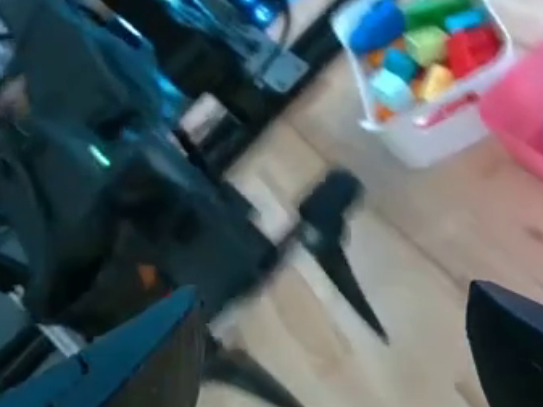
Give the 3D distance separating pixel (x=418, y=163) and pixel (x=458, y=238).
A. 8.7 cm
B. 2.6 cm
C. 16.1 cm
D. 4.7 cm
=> A. 8.7 cm
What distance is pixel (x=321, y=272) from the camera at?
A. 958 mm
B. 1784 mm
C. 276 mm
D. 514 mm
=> D. 514 mm
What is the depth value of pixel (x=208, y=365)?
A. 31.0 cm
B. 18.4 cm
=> A. 31.0 cm
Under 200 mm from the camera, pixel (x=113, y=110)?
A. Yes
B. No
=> B. No
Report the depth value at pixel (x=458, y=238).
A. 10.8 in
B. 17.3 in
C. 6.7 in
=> B. 17.3 in
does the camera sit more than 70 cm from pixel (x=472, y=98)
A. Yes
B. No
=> B. No
